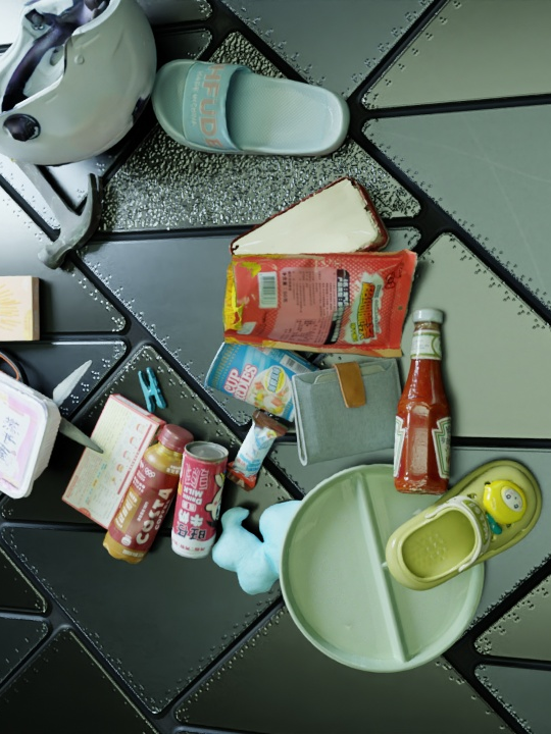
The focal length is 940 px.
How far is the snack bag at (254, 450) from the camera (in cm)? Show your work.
Edges: (273, 416), (235, 483)
Real span ~ 9.1 cm
Span in the image = sqrt((273 - 235)**2 + (483 - 416)**2) = 77 px
Distance = focal length * real span / span in the image = 940 * 9.1 / 77 = 111.1 cm
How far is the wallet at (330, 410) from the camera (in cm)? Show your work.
Edges: (293, 392), (401, 392)
Real span ~ 12.1 cm
Span in the image = 401 - 293 = 108 px
Distance = focal length * real span / span in the image = 940 * 12.1 / 108 = 105.3 cm
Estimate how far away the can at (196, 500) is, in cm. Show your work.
Edges: (208, 441), (189, 558)
Real span ~ 14.3 cm
Span in the image = sqrt((208 - 189)**2 + (558 - 441)**2) = 119 px
Distance = focal length * real span / span in the image = 940 * 14.3 / 119 = 113.0 cm
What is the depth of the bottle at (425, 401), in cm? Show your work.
Edges: (422, 308), (422, 494)
Real span ~ 20.5 cm
Span in the image = 494 - 308 = 186 px
Distance = focal length * real span / span in the image = 940 * 20.5 / 186 = 103.6 cm
